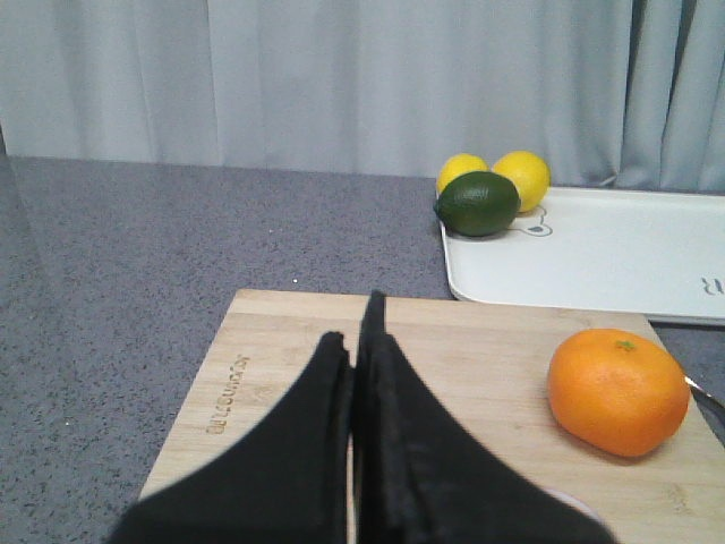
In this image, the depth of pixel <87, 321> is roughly 17 inches.
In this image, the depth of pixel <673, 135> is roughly 28 inches.
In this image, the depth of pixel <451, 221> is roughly 22 inches.
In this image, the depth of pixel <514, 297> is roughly 19 inches.
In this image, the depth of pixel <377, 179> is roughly 29 inches.
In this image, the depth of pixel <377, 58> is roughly 27 inches.
